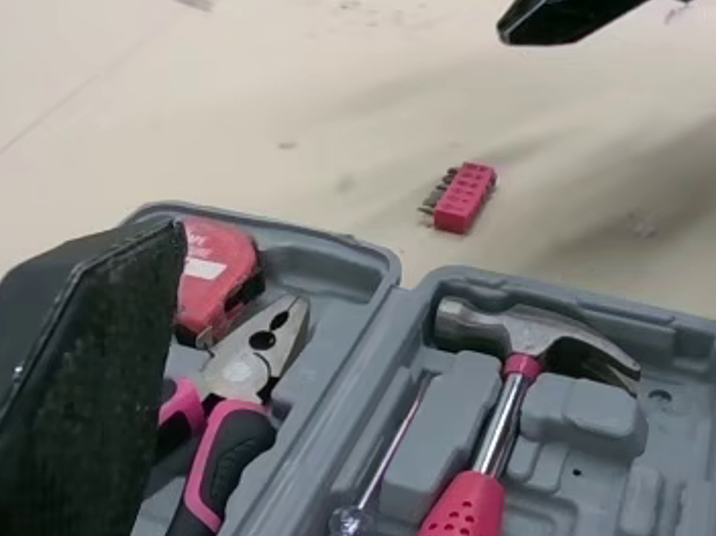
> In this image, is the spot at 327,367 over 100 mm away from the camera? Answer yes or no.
Yes
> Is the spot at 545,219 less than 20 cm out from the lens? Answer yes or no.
No
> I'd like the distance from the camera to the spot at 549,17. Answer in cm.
28.4 cm
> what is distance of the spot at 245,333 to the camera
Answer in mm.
277 mm
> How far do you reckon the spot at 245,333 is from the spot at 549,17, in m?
0.156 m
